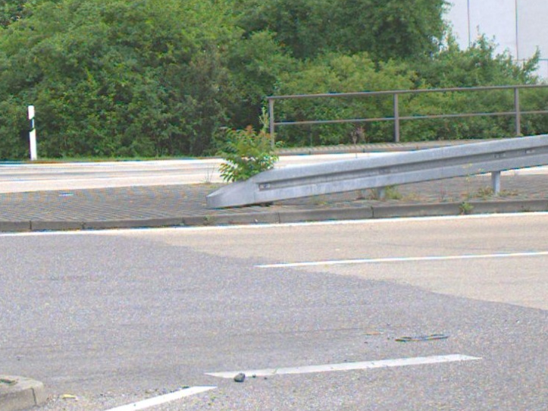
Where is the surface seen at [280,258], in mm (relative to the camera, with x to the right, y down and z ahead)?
(51, 410, 20461)

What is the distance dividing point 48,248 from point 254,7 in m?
30.3

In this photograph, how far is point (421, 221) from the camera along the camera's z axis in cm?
2484

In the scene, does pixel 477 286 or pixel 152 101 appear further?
pixel 152 101

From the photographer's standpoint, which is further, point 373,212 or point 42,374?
point 373,212

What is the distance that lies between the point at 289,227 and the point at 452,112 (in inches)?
1056

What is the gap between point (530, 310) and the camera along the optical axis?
16.2m

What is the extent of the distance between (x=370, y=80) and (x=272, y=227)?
2673 cm

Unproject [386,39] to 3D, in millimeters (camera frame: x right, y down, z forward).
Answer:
(2301, -3402, 53628)

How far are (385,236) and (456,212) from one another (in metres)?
2.44

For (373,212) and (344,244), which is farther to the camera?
(373,212)

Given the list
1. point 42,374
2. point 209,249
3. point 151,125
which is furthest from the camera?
point 151,125

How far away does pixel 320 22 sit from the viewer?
176 ft

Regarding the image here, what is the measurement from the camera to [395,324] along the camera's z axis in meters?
15.5

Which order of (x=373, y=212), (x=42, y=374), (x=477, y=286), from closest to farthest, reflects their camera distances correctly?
(x=42, y=374)
(x=477, y=286)
(x=373, y=212)

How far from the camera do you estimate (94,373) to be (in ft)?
43.4

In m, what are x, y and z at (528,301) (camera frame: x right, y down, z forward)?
(1.62, 0.61, 16.81)

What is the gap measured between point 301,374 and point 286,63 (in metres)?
38.5

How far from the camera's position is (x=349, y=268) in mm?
19576

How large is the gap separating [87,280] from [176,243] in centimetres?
356

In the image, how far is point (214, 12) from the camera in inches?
2014

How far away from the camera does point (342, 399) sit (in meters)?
12.2

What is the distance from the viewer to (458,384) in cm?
1280
